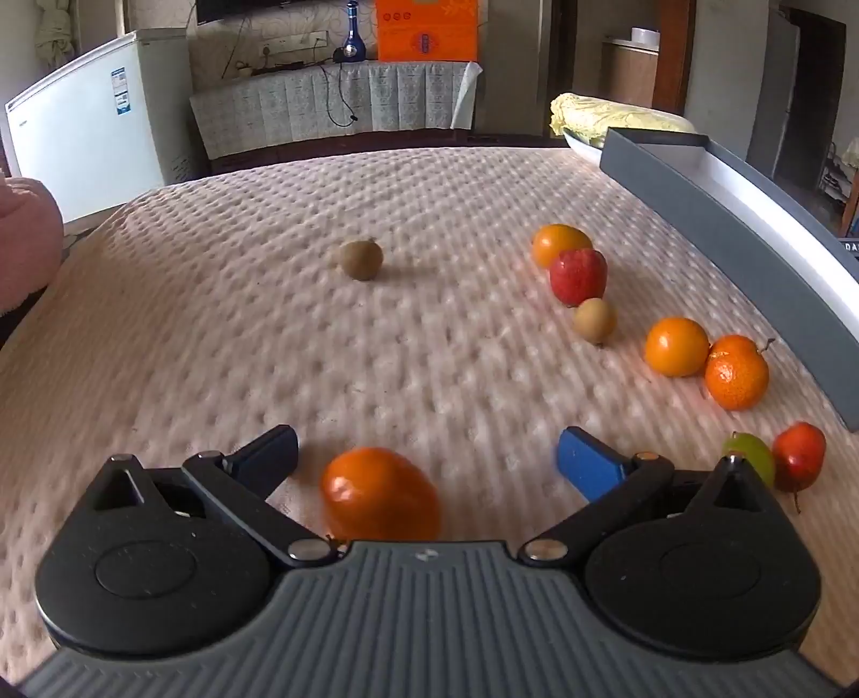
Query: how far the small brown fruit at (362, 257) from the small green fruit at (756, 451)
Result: 9.0 in
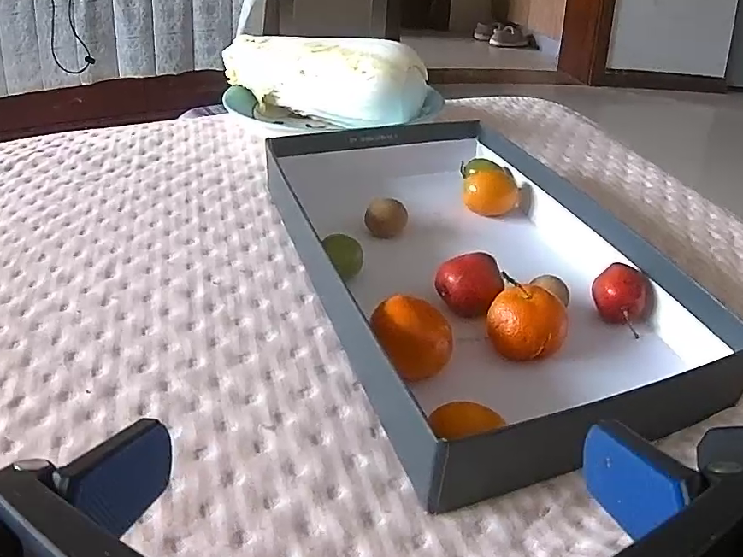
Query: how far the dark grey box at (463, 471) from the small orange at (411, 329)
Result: 2.9 in
